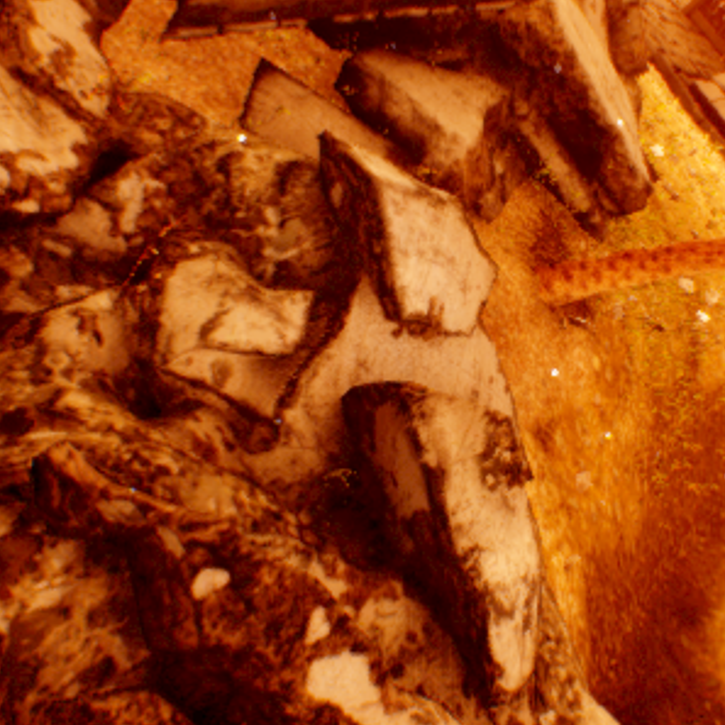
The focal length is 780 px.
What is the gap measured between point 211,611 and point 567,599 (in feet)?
16.8

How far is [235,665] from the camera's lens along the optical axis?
12.8ft

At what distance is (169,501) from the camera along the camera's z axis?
3862mm

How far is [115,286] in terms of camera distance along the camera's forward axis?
18.0 feet

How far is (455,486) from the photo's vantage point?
4.94 metres

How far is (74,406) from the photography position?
4.58 metres

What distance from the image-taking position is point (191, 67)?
25.3 ft

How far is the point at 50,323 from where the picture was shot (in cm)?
504

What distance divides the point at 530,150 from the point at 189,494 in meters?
7.10

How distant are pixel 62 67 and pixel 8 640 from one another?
416 centimetres

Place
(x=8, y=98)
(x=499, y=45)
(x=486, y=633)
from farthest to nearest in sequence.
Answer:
(x=499, y=45) > (x=8, y=98) > (x=486, y=633)

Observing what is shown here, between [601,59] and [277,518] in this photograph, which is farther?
[601,59]

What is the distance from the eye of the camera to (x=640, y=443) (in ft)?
35.6

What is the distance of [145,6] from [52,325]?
4144 mm

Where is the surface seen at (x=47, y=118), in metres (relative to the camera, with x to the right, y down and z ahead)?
(-2.08, -1.69, 5.69)

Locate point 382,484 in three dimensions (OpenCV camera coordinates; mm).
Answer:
(179, 823, 5495)

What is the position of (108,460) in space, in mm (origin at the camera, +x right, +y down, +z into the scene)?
(-1228, 474, 4283)

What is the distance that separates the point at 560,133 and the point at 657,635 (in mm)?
7300

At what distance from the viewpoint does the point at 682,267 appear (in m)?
8.02

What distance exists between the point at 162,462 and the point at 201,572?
88 cm

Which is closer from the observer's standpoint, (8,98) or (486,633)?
(486,633)

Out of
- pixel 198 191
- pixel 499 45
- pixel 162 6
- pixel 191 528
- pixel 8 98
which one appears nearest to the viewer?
pixel 191 528

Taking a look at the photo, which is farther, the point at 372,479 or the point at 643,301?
the point at 643,301
